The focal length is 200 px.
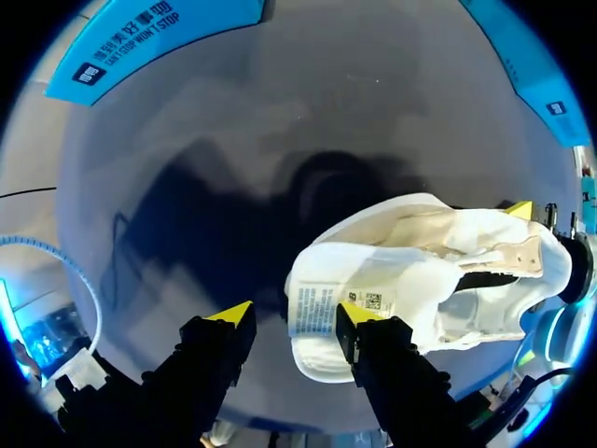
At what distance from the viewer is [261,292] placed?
17.3 centimetres

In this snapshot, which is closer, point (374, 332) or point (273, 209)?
point (374, 332)

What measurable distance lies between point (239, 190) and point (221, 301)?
11.0 cm

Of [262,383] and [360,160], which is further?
[262,383]

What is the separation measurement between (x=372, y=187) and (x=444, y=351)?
0.811 feet

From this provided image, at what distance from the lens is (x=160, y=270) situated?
0.590 ft

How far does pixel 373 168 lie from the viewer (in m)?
0.148

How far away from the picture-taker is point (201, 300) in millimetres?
181

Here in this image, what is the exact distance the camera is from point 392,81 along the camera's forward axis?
13.1 cm

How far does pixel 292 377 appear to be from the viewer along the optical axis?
19.0 centimetres

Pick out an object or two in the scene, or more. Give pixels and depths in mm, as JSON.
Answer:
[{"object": "raised tongue", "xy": [315, 306], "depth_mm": 110}]

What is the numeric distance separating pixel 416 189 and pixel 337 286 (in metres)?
0.111

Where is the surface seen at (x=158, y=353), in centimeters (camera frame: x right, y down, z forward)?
(-22.3, 20.1, 21.0)

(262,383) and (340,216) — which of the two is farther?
(262,383)

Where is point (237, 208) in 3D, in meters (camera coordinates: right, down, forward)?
(-0.051, -0.017, 0.162)

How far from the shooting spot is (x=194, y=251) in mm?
172

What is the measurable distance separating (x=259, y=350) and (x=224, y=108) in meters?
0.249

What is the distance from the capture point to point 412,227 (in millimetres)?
143
